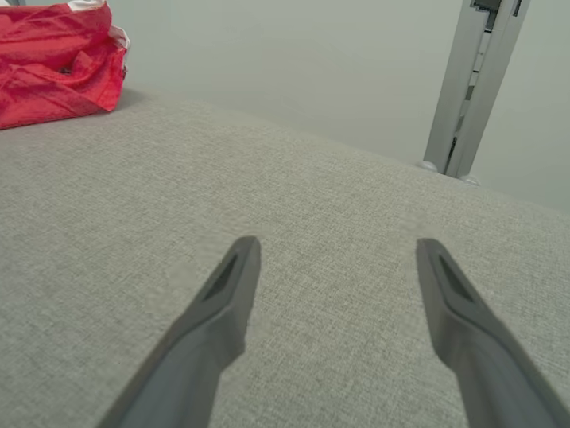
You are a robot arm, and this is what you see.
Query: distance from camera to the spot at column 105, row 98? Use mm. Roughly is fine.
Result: 380
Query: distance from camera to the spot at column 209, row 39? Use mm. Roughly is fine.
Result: 734
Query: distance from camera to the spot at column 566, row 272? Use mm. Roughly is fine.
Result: 213
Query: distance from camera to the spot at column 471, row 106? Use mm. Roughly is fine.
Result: 547
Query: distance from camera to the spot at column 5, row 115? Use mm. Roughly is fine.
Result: 334
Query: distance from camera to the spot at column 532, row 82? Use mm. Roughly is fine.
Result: 489
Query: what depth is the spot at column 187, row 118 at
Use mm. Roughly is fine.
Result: 382
